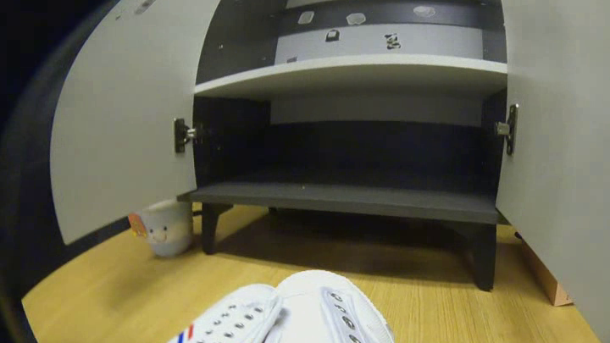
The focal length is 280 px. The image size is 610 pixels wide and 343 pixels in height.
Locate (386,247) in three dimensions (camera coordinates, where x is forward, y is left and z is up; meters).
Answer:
(0.442, -0.142, -0.152)

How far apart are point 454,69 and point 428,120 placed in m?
0.28

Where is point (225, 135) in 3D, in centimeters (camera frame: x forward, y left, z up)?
(54.7, 16.8, 9.1)

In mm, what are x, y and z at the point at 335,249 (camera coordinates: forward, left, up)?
(459, -52, -156)

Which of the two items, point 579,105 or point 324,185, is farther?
point 324,185

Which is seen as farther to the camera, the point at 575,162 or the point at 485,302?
the point at 485,302

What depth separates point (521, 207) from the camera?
0.627 ft

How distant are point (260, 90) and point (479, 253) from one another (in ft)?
1.58

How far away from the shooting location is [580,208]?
9.7cm

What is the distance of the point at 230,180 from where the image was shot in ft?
1.77

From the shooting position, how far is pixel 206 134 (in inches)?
19.32

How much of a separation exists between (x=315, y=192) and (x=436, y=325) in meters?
0.26

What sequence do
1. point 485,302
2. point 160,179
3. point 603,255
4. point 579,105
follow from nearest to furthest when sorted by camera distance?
point 603,255, point 579,105, point 485,302, point 160,179

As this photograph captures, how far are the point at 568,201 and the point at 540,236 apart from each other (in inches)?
2.06

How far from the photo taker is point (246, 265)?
424 millimetres

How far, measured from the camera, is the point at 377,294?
30.9cm

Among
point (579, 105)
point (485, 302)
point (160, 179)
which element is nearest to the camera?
point (579, 105)

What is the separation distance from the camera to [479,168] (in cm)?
49.5

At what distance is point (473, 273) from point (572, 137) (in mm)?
305

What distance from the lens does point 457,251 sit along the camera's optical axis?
39.8 cm

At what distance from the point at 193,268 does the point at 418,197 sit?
0.40 metres

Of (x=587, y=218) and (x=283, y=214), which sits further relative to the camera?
(x=283, y=214)

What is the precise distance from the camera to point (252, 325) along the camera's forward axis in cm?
20.3
